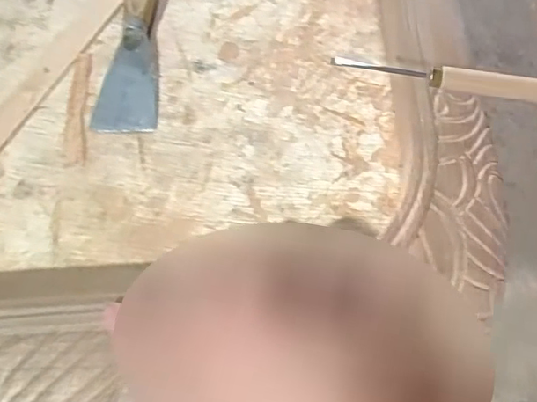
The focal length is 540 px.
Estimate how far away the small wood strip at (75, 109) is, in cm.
39.4
